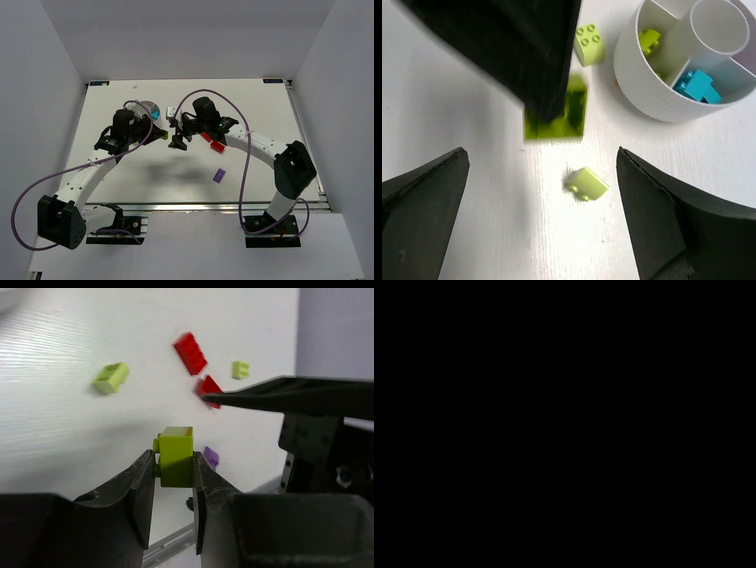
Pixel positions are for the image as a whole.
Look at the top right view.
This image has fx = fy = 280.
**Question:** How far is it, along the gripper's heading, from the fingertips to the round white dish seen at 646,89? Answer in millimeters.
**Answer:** It's 130 mm.

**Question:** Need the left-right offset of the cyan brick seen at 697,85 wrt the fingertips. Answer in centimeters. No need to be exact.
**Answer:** My estimate is 15 cm to the right.

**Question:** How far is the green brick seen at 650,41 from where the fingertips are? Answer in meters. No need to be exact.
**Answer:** Roughly 0.22 m.

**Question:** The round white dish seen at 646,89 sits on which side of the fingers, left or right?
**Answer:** Should be right.

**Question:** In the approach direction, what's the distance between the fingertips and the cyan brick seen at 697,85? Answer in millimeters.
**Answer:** 123 mm forward.

